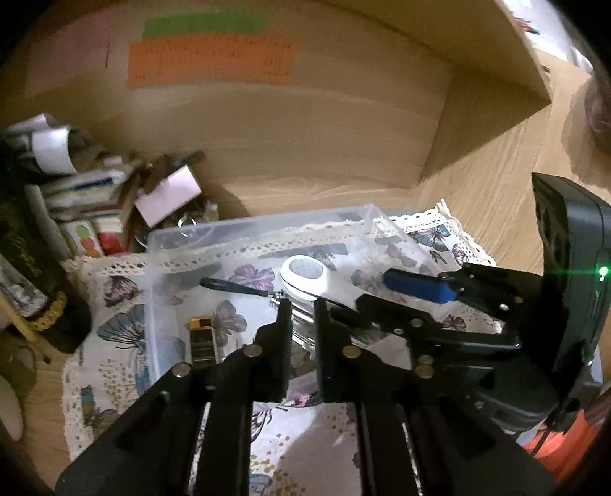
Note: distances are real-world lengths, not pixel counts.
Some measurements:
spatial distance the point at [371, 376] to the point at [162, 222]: 0.25m
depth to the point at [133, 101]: 0.18m
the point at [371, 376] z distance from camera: 0.07m
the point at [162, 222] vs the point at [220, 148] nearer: the point at [162, 222]
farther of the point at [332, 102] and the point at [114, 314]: the point at [332, 102]
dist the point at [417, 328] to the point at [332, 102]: 0.31m
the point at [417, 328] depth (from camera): 0.11m
